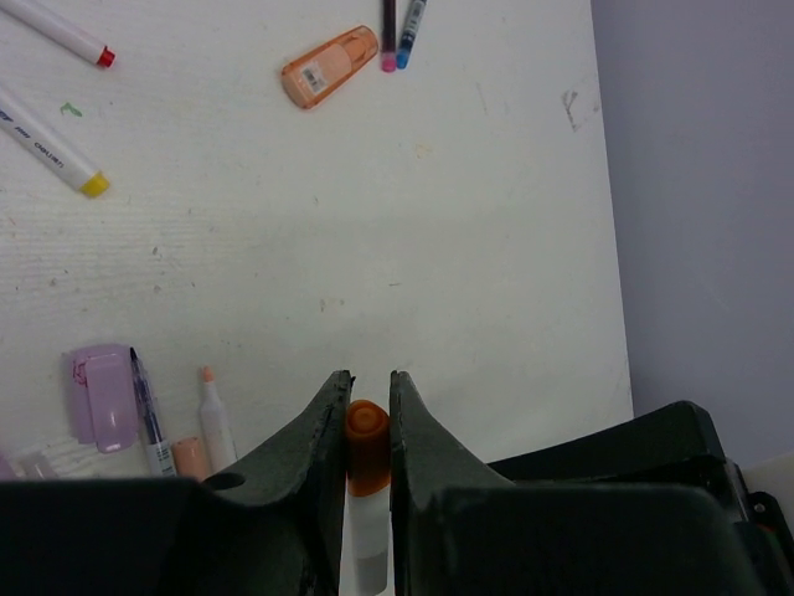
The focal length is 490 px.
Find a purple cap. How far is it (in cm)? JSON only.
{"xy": [103, 410], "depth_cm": 20.1}
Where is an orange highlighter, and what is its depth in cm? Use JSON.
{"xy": [318, 73], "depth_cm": 28.9}
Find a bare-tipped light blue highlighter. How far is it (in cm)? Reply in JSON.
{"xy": [403, 62], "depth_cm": 35.2}
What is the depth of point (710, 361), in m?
0.612
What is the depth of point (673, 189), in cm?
61.3
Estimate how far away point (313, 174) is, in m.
0.299
